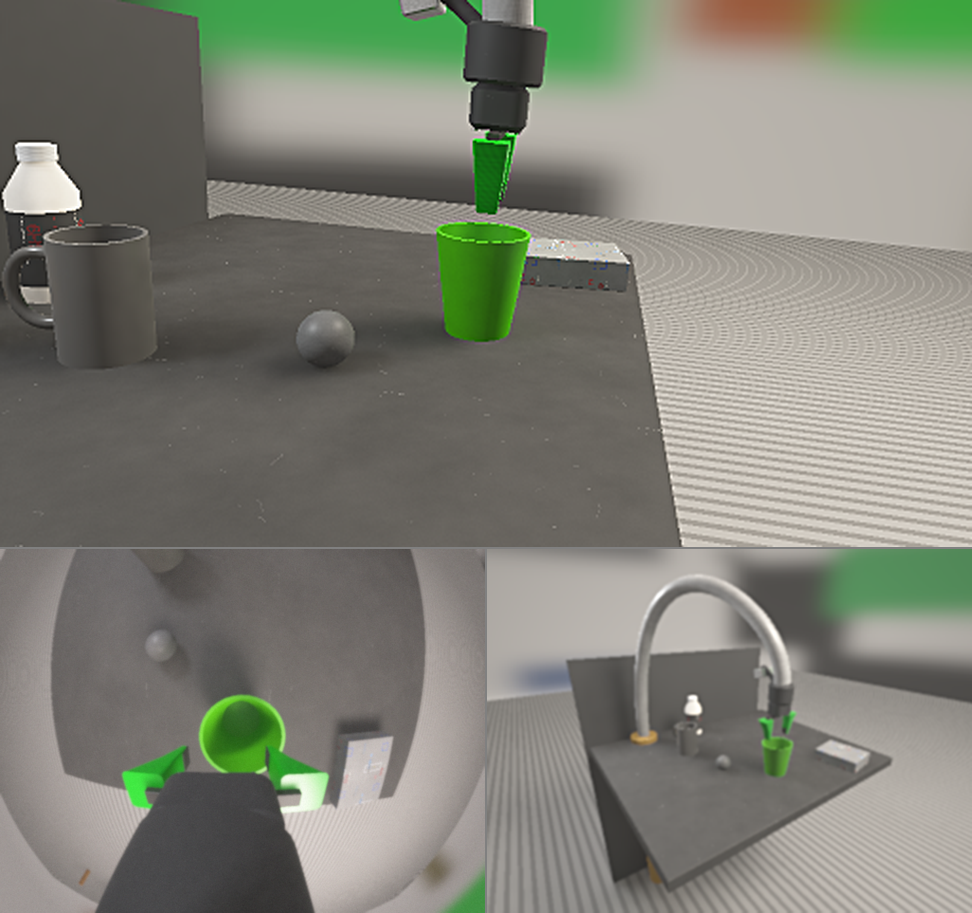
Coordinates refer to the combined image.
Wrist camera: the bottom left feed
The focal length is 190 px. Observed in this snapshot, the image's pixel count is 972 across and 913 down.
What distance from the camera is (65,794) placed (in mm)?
1093

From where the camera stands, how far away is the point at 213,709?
0.171 metres

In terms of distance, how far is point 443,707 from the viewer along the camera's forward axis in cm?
95.5

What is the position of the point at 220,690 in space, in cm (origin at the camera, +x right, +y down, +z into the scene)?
(-3.0, -5.6, 25.6)

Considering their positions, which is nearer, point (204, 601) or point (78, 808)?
point (204, 601)

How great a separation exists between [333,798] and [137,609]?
451 millimetres

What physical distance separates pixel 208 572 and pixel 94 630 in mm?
212

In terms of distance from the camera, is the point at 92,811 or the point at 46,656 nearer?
the point at 46,656

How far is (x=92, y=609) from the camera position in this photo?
0.675 feet

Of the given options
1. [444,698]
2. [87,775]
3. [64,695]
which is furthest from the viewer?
[444,698]

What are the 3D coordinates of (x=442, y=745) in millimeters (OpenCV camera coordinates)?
(1904, 140, 1056)

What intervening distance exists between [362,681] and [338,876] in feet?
7.381

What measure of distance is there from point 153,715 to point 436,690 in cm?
185.7

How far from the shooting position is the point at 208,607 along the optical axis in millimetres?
222

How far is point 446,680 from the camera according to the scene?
2.912ft

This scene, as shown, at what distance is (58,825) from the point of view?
1231mm

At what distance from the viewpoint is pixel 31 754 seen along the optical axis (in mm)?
985
